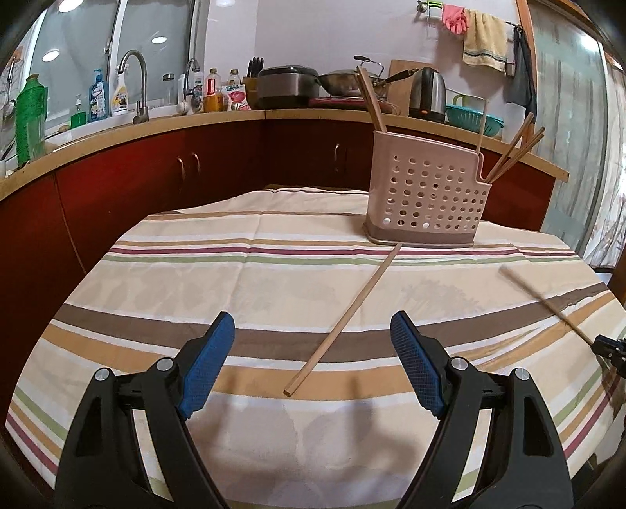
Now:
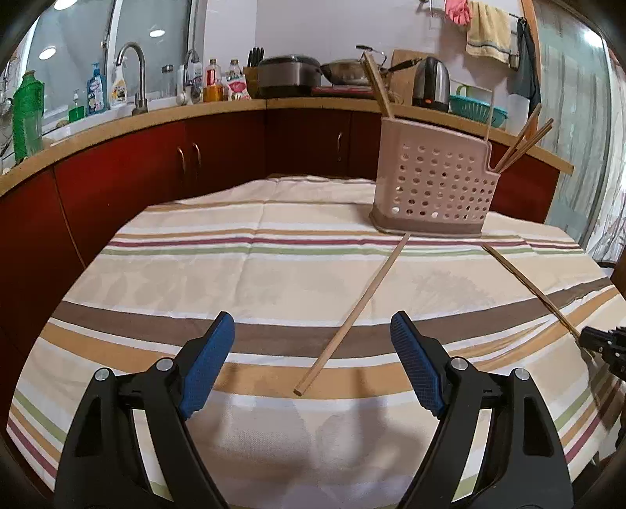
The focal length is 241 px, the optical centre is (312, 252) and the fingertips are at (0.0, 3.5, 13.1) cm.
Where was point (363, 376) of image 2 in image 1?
[351, 379]
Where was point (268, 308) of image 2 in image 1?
[262, 314]
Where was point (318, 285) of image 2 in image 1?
[310, 293]
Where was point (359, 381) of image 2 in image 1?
[346, 384]
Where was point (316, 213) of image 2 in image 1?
[311, 223]
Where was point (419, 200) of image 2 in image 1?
[410, 211]
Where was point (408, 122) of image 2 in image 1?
[399, 134]
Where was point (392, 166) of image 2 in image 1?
[383, 178]
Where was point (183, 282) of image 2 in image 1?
[181, 289]
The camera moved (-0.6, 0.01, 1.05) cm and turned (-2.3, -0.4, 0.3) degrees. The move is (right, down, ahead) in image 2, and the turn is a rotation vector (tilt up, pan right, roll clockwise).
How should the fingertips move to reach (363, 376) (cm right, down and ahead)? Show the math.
Same point in image 1: (351, 379)
Lens distortion: too large to triangulate
Estimated depth ≈ 14.4 cm
Right of the camera ≈ 3.4 cm
Down from the camera ≈ 8.3 cm
From the fingertips = (right, down, depth) - fingertips = (3.4, 8.3, 14.4) - (0.0, 3.5, 13.1) = (3.4, 4.8, 1.3) cm
Between the fingers? no
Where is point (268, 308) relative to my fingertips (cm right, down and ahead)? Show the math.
Same point in image 1: (262, 314)
Lens distortion: small
Corrected for the turn = (262, 314) rotated by (2.3, 0.4, -0.3) degrees = (265, 304)
Disparity in y = 304 - 308 = -4 px, too small to triangulate
Estimated depth ≈ 19.4 cm
Right of the camera ≈ -3.7 cm
Down from the camera ≈ 4.6 cm
From the fingertips = (right, down, depth) - fingertips = (-3.7, 4.6, 19.4) - (0.0, 3.5, 13.1) = (-3.7, 1.1, 6.3) cm
Between the fingers? no
